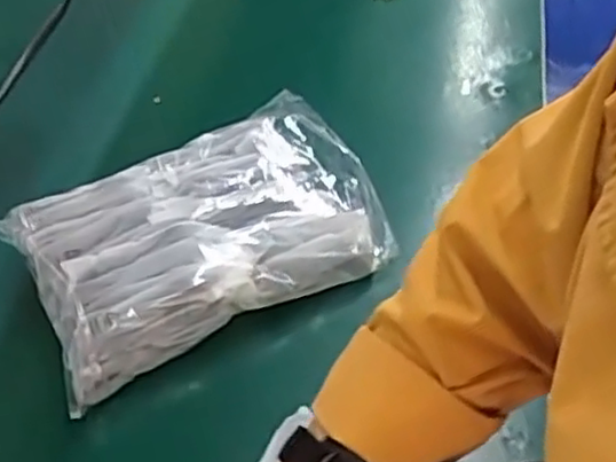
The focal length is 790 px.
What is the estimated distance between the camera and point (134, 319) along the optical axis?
0.619m

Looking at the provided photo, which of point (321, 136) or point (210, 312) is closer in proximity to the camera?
point (210, 312)

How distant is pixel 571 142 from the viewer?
34.1 cm

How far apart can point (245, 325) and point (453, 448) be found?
29.2 centimetres

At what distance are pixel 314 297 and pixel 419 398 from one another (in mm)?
287

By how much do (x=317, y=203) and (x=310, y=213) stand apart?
0.047 feet

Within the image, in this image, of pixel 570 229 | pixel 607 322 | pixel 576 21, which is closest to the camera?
pixel 607 322

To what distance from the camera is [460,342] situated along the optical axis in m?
0.405

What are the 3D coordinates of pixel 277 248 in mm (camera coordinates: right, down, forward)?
(-26, 15, 674)

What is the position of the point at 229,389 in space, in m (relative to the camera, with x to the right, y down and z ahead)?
(-0.069, 0.140, 0.693)

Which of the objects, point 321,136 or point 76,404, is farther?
point 321,136

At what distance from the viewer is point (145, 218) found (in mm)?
680

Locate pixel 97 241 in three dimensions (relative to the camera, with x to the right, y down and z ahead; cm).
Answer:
(-18.0, 0.9, 67.3)

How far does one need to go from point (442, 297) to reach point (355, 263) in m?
0.288

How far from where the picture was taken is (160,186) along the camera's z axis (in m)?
0.716

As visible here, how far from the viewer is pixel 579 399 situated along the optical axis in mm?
273

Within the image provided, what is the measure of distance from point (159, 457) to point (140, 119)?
54.4 cm

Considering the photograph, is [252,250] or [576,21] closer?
[252,250]

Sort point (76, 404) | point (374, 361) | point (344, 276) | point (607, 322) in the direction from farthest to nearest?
point (344, 276), point (76, 404), point (374, 361), point (607, 322)

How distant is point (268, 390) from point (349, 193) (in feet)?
0.635

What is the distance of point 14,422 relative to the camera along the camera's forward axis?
2.084 feet

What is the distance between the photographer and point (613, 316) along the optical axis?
0.864ft

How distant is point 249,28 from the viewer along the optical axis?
3.771 feet
